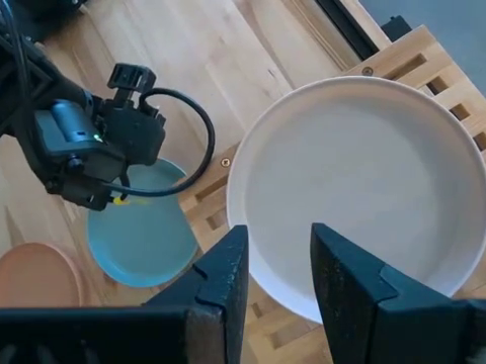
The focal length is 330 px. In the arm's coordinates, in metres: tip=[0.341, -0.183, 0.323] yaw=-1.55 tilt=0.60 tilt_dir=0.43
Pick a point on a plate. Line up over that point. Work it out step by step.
Plate: at (358, 161)
Where the gripper would land: (316, 241)
Error right in the image ≈ 0.035 m
Error up in the image ≈ 0.064 m
Image right, in the arm's axes = (cos(yaw), sin(yaw)) = (cos(-1.55), sin(-1.55)) = (0.021, -1.000)
Image up, in the arm's axes = (-sin(yaw), cos(yaw)) = (1.000, 0.021)
Move = error right × image right + error up × image up = 0.035 × (0.021, -1.000) + 0.064 × (1.000, 0.021) = (0.065, -0.034) m
Goal = tip + move = (0.341, -0.183) + (0.065, -0.034) = (0.406, -0.217) m
Length of the move = √(0.065² + (-0.034)²) = 0.073 m
Lined up already (within 0.02 m)? 0.073 ≥ 0.02, so no
